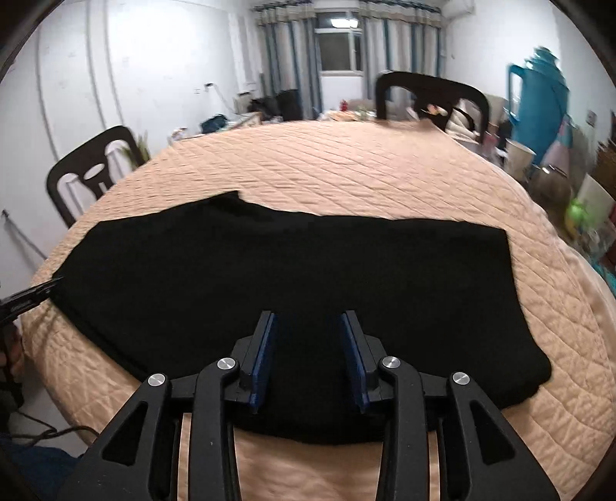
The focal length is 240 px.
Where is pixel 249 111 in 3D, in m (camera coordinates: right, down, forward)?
(-0.875, -2.237, 3.048)

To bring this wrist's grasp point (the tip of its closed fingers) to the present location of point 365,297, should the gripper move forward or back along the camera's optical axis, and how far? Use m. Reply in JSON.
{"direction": "forward", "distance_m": 0.029}

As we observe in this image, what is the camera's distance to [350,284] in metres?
0.167

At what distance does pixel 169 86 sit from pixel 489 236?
254.8 cm

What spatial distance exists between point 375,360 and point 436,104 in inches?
30.58

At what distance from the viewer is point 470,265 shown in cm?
16.1

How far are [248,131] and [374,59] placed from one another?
12.811 ft

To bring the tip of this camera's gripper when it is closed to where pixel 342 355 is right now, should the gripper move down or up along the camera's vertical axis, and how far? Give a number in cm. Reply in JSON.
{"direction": "down", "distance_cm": 2.1}

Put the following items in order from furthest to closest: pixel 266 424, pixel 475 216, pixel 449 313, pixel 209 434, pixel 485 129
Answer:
pixel 485 129 > pixel 475 216 > pixel 449 313 > pixel 266 424 > pixel 209 434

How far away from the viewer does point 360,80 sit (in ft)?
10.315

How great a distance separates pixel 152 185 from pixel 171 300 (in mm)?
380

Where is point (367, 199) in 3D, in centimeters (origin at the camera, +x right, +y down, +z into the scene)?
(7.5, -7.4, 28.1)

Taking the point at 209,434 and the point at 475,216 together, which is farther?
the point at 475,216

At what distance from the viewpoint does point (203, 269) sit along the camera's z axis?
196mm

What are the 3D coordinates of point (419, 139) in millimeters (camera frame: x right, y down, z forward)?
(267, -282, 466)

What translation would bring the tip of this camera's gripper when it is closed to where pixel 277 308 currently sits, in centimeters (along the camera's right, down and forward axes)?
(-2.2, -0.2, 3.1)

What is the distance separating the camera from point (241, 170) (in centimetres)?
38.6

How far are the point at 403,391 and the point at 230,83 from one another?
3619 millimetres

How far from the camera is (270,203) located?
0.293 metres

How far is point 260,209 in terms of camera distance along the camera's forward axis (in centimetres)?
25.5

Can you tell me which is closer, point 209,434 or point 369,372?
point 209,434

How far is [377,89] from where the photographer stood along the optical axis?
544 mm

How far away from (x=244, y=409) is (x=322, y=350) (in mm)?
77

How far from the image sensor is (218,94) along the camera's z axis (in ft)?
7.478

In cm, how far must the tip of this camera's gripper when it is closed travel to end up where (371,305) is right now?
4.9

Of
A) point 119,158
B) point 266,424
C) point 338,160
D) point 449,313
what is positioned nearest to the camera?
point 266,424

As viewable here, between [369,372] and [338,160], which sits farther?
[338,160]
